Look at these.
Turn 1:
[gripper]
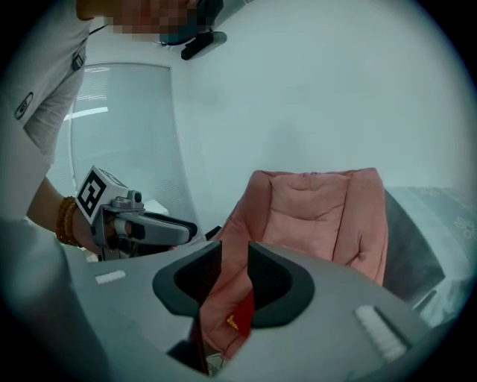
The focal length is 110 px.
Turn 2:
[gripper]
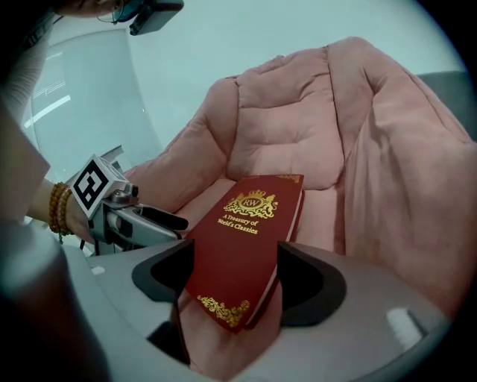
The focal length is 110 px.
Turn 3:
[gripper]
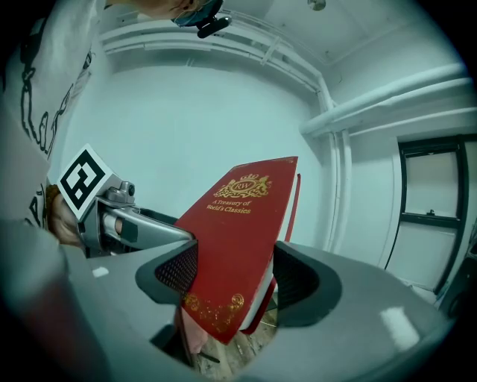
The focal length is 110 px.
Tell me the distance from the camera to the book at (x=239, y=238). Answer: Around 10.1 cm.
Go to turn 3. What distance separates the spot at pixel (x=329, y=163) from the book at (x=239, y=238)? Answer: Best guess: 211.2 cm.
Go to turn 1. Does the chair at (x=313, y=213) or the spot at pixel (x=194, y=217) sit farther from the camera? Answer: The spot at pixel (x=194, y=217), I'd say.
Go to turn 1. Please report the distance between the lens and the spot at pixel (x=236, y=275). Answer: Roughly 44.7 cm.
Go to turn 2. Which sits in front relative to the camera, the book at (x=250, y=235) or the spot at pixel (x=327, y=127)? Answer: The book at (x=250, y=235) is closer to the camera.
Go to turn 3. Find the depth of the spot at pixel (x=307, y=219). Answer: Its depth is about 157.7 cm.
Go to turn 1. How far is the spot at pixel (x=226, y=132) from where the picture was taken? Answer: The camera is 104.4 cm from the spot at pixel (x=226, y=132).
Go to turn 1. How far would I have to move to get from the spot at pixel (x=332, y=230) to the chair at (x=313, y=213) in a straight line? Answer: Roughly 11.3 cm.
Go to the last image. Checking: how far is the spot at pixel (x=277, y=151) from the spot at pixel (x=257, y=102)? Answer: About 68.5 cm.
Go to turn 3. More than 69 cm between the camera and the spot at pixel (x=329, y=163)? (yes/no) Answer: yes
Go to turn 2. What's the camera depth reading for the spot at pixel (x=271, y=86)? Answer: Somewhere near 31.0 cm.
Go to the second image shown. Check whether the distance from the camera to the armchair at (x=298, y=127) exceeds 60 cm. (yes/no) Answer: no
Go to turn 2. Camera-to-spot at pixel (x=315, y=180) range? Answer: Looks like 22.5 cm.
